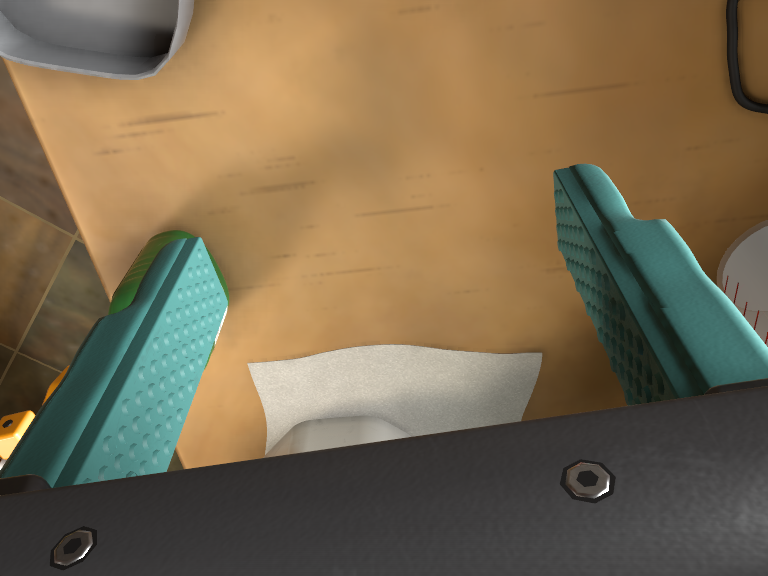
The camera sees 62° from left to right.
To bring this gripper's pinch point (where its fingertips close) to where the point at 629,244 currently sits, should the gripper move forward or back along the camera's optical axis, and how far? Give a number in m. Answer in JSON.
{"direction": "back", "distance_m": 0.043}

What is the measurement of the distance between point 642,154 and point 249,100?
26.8 centimetres

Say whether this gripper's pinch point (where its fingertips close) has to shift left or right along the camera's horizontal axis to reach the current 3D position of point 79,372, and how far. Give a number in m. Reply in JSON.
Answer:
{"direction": "left", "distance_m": 0.053}

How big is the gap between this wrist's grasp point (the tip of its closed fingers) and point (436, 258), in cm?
33.6

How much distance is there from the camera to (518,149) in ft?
1.436

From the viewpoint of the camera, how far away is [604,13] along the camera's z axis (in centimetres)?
38.9

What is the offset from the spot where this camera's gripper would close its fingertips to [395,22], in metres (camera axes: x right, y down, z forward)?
(0.008, -0.151, 0.241)

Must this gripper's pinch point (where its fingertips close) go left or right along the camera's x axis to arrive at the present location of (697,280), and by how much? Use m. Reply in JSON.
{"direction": "right", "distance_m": 0.049}

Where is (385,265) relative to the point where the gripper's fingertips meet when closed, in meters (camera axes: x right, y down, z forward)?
(0.002, -0.006, 0.337)

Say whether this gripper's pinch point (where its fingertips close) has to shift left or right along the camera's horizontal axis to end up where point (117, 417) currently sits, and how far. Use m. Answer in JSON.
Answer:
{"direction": "left", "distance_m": 0.042}

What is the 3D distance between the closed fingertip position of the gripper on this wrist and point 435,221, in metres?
0.321

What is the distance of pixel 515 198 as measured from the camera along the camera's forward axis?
0.458 metres

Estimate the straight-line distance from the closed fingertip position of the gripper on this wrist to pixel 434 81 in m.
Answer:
0.289

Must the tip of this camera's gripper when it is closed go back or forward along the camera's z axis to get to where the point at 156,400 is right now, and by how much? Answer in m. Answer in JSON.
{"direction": "back", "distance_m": 0.035}

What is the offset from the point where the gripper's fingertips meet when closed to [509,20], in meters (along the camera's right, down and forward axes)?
(0.078, -0.152, 0.240)

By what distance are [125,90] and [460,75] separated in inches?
8.56

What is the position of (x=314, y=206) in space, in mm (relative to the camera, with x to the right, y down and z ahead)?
(-50, -59, 462)

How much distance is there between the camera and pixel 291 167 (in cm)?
44.6

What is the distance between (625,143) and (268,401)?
1.173ft

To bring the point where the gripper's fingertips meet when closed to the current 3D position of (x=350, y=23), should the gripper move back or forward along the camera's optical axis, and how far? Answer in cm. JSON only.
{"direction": "forward", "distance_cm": 24.1}
